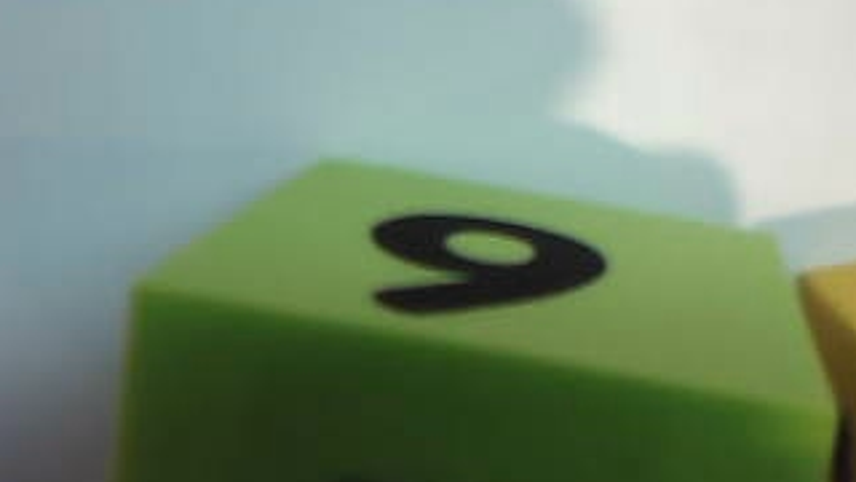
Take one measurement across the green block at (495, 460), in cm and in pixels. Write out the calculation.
Actual span ≈ 5.0 cm
Opposite edges: (119, 460), (827, 460)
Apparent span = 827 - 119 = 708 px
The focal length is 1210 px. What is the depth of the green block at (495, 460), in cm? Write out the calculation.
Depth = focal length · actual span / apparent span = 1210 · 5.0 / 708 = 8.5 cm
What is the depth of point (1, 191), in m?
0.133
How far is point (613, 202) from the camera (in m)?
0.141
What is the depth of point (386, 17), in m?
0.134
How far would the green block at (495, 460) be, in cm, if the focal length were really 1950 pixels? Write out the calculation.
Depth = focal length · actual span / apparent span = 1950 · 5.0 / 708 = 13.8 cm
